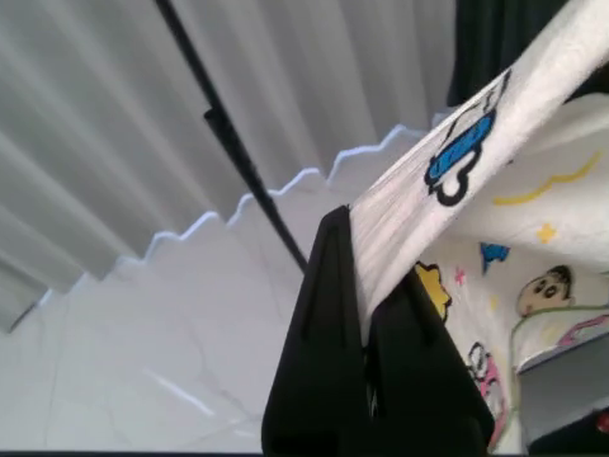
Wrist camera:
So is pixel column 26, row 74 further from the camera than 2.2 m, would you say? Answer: no
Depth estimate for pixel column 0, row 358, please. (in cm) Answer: 151.9 cm
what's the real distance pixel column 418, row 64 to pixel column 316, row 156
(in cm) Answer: 47.5 cm
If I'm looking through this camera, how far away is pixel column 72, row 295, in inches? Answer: 63.4 in
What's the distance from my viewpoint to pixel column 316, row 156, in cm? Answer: 155.4 cm
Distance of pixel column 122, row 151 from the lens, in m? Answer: 1.359 m
